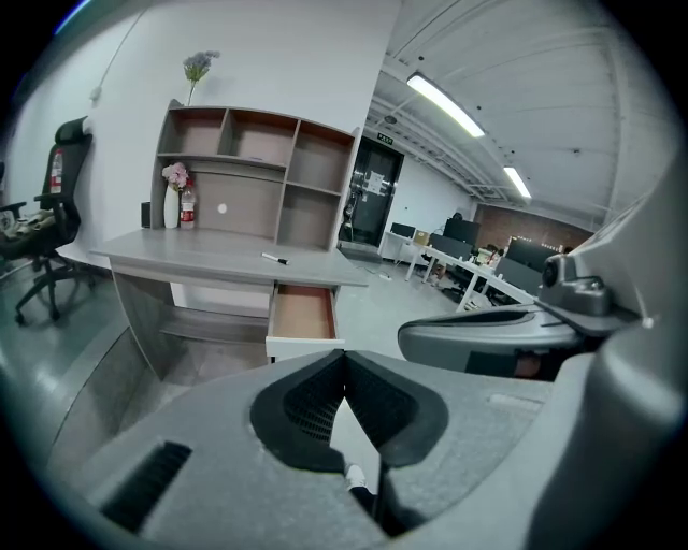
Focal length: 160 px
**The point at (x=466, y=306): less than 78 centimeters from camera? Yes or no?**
no

